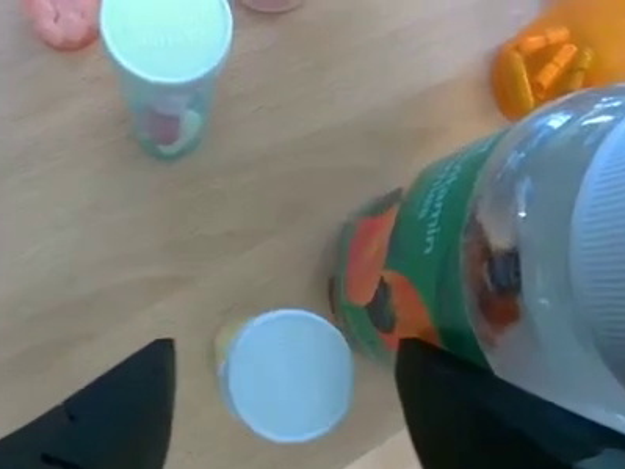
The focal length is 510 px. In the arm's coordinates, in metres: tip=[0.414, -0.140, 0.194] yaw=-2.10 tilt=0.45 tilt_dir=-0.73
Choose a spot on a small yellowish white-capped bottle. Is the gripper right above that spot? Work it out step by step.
Small yellowish white-capped bottle: at (287, 374)
Going straight down, the gripper lands at: (299, 366)
Gap right in the image ≈ -0.003 m
Gap up in the image ≈ -0.002 m
Image right, in the arm's axes = (cos(yaw), sin(yaw)) = (cos(-2.10), sin(-2.10)) = (-0.505, -0.863)
Image up, in the arm's axes = (-sin(yaw), cos(yaw)) = (0.863, -0.505)
Move = gap right × image right + gap up × image up = -0.003 × (-0.505, -0.863) + (-0.002) × (0.863, -0.505) = (0.000, 0.004) m
New position = tip + move = (0.414, -0.140) + (0.000, 0.004) = (0.414, -0.136) m
Distance to move = √(0.000² + 0.004²) = 0.004 m
Lined up (within 0.02 m)? 0.004 < 0.02, so yes
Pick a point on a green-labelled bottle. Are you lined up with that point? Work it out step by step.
Green-labelled bottle: at (489, 258)
Going straight down, the gripper lands at: (299, 366)
Gap right in the image ≈ 0.026 m
Gap up in the image ≈ 0.020 m
Image right, in the arm's axes = (cos(yaw), sin(yaw)) = (cos(-2.10), sin(-2.10)) = (-0.505, -0.863)
Image up, in the arm's axes = (-sin(yaw), cos(yaw)) = (0.863, -0.505)
Move = gap right × image right + gap up × image up = 0.026 × (-0.505, -0.863) + 0.020 × (0.863, -0.505) = (0.004, -0.033) m
New position = tip + move = (0.414, -0.140) + (0.004, -0.033) = (0.418, -0.173) m
Distance to move = √(0.004² + (-0.033)²) = 0.033 m
Lined up (within 0.02 m)? 0.033 ≥ 0.02, so no
